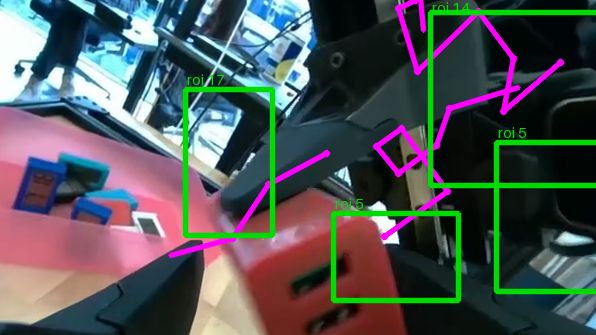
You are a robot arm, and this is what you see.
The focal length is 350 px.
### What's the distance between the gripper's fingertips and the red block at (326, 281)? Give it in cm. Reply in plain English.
Looks like 3 centimeters.

